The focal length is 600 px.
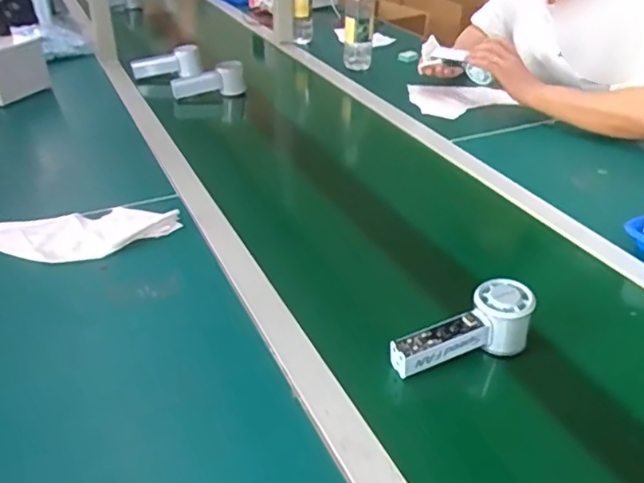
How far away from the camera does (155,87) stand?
1311mm

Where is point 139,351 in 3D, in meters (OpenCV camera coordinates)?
(-0.183, 0.111, 0.606)

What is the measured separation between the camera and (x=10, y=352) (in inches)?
23.69

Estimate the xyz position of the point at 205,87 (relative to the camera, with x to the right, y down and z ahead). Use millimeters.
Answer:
(-237, -313, 1227)

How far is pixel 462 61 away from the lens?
4.006 feet

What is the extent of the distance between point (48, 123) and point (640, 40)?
1.107m

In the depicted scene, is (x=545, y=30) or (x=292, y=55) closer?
(x=545, y=30)

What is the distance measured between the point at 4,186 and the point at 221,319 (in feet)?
2.240

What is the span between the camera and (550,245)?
1.352 meters

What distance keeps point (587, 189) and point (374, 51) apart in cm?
71.6

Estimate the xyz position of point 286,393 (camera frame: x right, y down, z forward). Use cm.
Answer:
(-3.3, 14.3, 56.9)

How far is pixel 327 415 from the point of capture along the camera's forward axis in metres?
0.542

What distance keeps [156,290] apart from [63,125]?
618mm

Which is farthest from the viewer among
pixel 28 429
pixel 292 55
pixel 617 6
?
pixel 292 55

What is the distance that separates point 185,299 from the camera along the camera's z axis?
0.664 meters

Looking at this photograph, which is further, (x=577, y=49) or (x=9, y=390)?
(x=577, y=49)

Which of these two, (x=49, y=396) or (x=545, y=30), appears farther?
(x=545, y=30)

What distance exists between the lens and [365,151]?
161.5 centimetres

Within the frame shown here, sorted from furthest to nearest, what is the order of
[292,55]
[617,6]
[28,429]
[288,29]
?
1. [288,29]
2. [292,55]
3. [617,6]
4. [28,429]

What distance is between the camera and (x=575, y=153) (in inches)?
40.06

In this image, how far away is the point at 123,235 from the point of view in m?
0.751

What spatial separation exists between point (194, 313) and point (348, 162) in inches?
42.99

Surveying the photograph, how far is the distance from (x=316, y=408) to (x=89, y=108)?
2.810 ft
